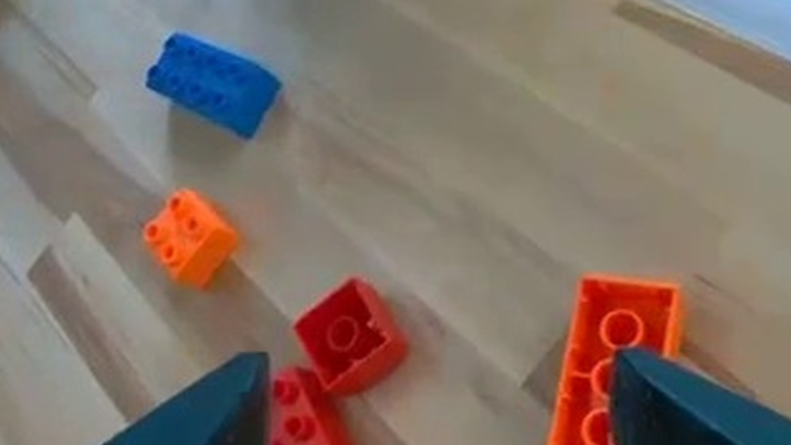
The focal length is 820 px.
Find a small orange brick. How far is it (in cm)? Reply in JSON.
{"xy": [189, 240], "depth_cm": 36.5}
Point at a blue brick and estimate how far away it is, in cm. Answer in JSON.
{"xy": [212, 81], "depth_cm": 39.0}
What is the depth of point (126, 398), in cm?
37.8
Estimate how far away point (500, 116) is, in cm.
33.2
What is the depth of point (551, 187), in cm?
31.2
